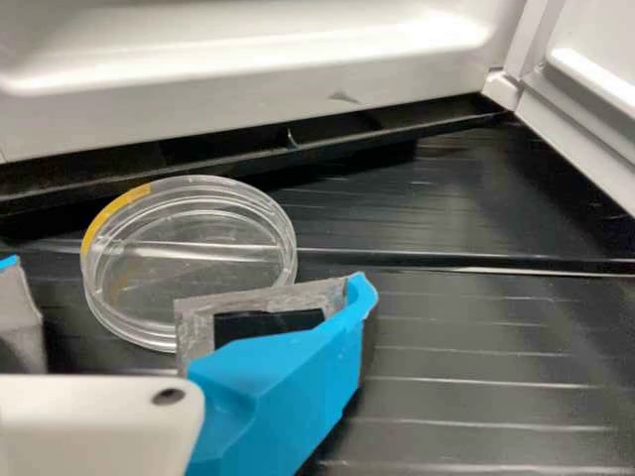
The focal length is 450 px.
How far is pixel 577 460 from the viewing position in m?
0.167

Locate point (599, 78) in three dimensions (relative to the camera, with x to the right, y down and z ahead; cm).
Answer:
(14.1, -7.9, 22.0)

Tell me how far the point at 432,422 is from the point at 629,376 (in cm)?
9.6

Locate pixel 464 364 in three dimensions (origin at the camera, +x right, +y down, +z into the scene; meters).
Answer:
(0.067, 0.056, 0.199)

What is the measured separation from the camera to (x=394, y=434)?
0.568ft

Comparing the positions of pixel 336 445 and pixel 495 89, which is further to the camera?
pixel 495 89

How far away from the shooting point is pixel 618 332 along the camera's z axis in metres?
0.215

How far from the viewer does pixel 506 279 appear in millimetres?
235

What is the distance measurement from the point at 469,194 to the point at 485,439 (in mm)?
153

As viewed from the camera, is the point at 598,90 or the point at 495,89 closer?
the point at 598,90

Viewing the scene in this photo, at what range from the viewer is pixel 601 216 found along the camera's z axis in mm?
273

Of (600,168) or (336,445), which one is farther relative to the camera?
(600,168)

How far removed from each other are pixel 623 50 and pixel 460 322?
0.148 meters

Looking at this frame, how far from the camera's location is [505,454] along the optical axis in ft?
0.553

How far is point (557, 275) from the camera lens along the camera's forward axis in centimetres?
23.8

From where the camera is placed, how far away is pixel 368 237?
0.249 metres

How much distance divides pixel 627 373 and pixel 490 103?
6.94 inches

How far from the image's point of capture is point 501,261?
0.242m

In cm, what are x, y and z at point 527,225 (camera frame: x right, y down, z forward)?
(12.6, -0.8, 26.4)

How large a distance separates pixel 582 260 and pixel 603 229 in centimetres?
3.4

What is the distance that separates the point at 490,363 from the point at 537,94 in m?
0.160
